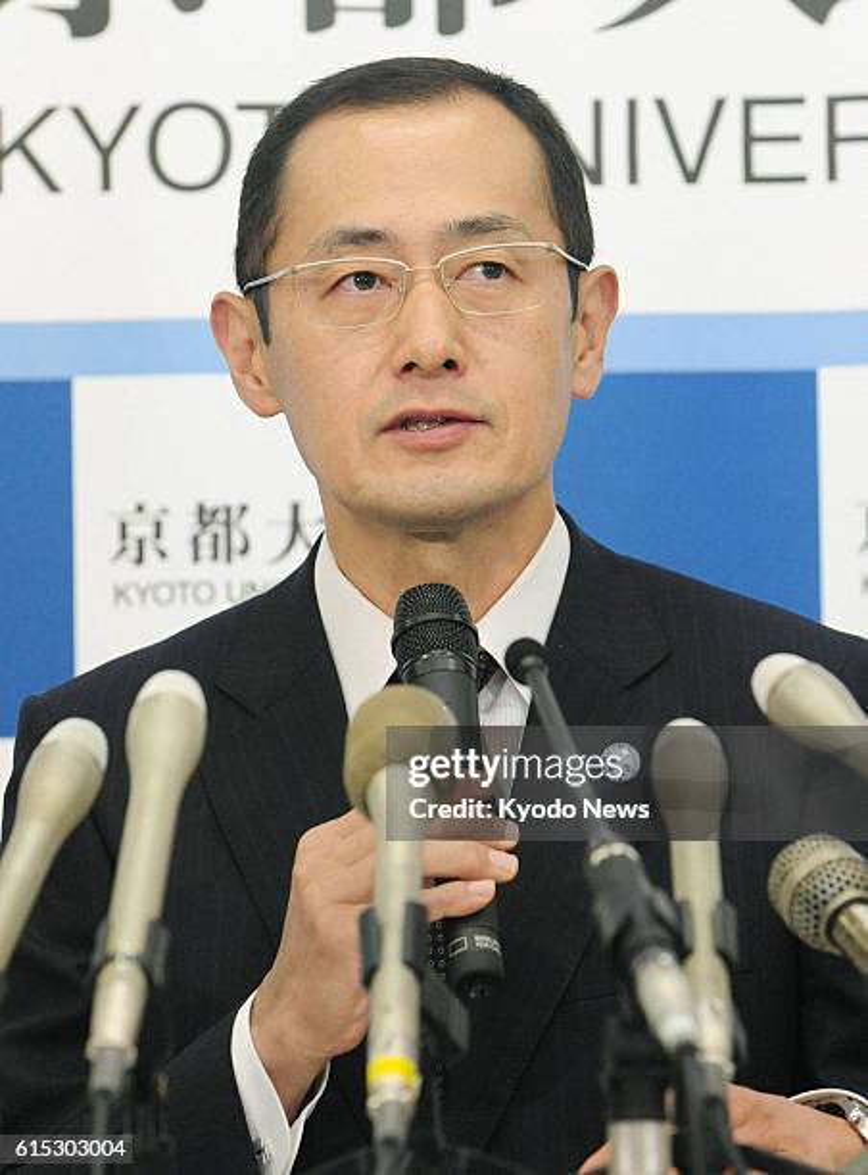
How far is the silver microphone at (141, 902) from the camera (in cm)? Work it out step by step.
Opposite edges: (174, 672), (114, 1097)
Physical size across the view ≈ 16.5 cm
Size in pixels = √((174 − 114)² + (1097 − 672)²) = 429 px
Focal length ≈ 6960 px
Distance from the camera = focal length × physical size ÷ size in pixels = 6960 × 16.5 ÷ 429 = 267.7 cm
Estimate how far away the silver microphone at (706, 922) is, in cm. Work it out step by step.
Opposite edges: (694, 719), (710, 1091)
Physical size across the view ≈ 14.3 cm
Size in pixels = √((710 − 694)² + (1091 − 719)²) = 372 px
Distance from the camera = focal length × physical size ÷ size in pixels = 6960 × 14.3 ÷ 372 = 267.5 cm
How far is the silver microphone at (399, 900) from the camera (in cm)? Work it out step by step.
Opposite edges: (417, 687), (376, 1173)
Physical size across the view ≈ 18.6 cm
Size in pixels = √((417 − 376)² + (1173 − 687)²) = 488 px
Distance from the camera = focal length × physical size ÷ size in pixels = 6960 × 18.6 ÷ 488 = 265.3 cm
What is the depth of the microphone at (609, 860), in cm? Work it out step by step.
Opposite edges: (507, 660), (699, 1047)
Physical size across the view ≈ 16.4 cm
Size in pixels = √((699 − 507)² + (1047 − 660)²) = 432 px
Distance from the camera = focal length × physical size ÷ size in pixels = 6960 × 16.4 ÷ 432 = 264.2 cm
